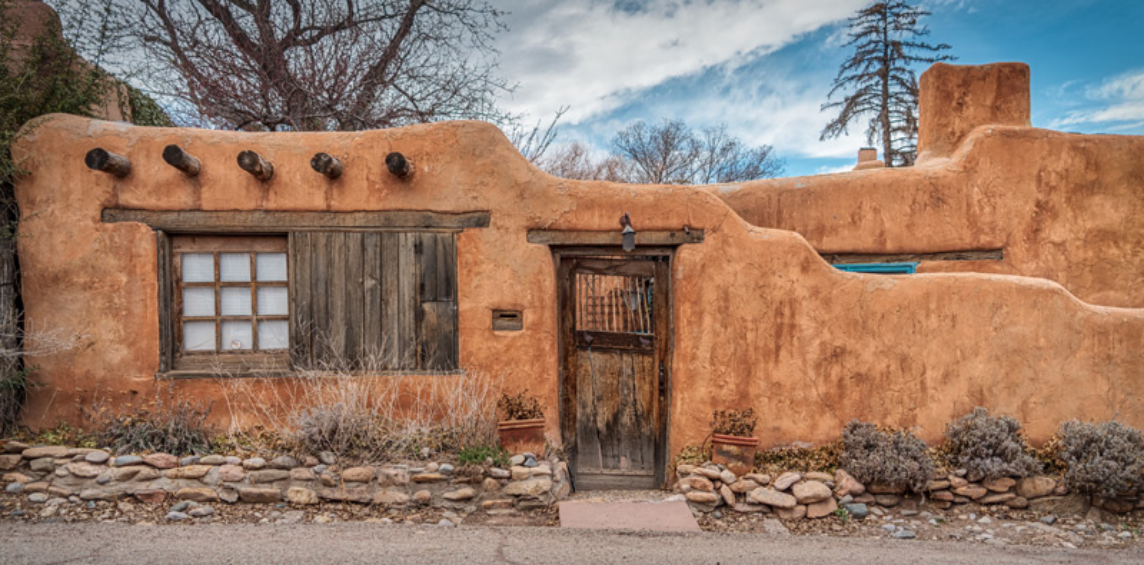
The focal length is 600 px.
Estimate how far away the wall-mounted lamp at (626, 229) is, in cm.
559.4
